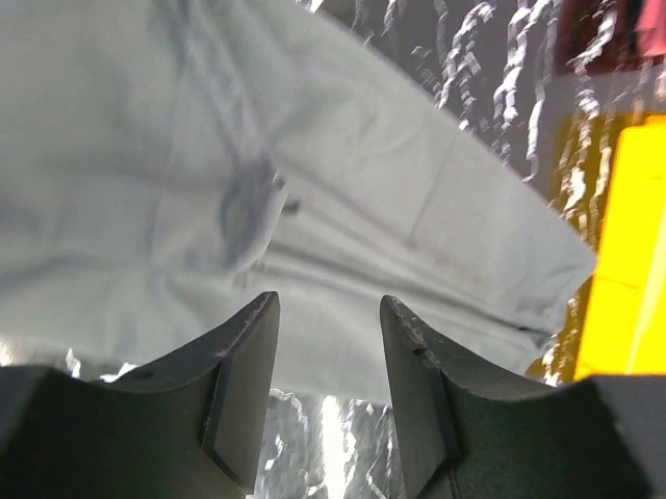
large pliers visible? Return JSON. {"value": false}
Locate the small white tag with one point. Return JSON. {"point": null}
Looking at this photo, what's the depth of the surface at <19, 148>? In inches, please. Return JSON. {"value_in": 6.6}
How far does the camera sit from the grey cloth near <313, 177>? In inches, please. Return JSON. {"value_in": 9.8}
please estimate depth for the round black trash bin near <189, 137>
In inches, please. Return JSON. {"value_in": null}
